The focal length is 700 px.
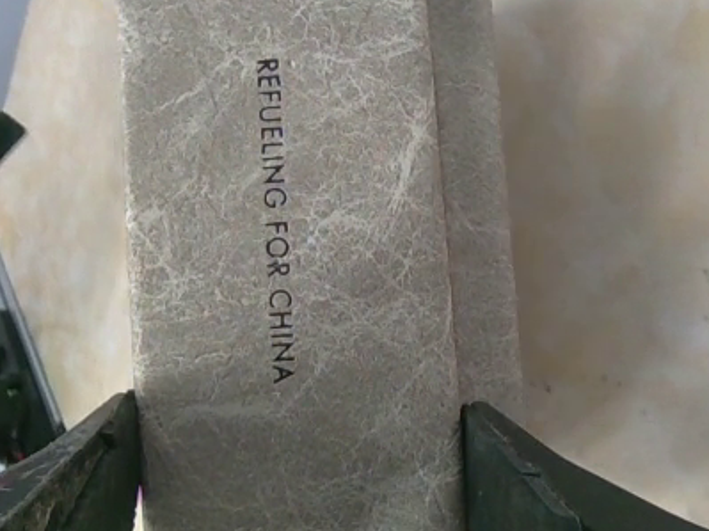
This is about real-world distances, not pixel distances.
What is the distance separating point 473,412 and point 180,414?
5.7 centimetres

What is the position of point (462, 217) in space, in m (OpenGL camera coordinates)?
(0.023, 0.010, -0.152)

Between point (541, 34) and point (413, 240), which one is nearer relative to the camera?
point (413, 240)

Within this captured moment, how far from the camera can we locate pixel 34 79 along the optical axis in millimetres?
564

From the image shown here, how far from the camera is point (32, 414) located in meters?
0.500

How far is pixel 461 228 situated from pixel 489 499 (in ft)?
0.193

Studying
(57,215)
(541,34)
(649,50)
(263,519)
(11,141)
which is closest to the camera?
(263,519)

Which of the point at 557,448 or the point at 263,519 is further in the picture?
the point at 557,448

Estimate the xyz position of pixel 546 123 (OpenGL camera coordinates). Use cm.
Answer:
(5.7, 4.2, -21.3)

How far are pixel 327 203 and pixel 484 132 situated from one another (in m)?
0.039

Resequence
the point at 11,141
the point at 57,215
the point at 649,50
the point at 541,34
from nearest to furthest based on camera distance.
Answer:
1. the point at 649,50
2. the point at 541,34
3. the point at 11,141
4. the point at 57,215

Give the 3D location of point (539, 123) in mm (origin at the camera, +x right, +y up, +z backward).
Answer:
(55, 42, -214)

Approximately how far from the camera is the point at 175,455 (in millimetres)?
133

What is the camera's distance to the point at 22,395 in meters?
0.510

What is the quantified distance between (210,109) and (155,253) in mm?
31

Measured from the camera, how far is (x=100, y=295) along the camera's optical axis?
444mm

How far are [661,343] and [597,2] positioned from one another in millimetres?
98

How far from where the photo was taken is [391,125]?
0.138 m

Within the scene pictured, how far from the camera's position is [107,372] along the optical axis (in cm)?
42.8

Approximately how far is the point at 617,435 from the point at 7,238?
0.554m

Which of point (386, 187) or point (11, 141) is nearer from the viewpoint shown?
point (386, 187)

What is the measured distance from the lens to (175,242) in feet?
0.452

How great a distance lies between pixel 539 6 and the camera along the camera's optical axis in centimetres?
21.8
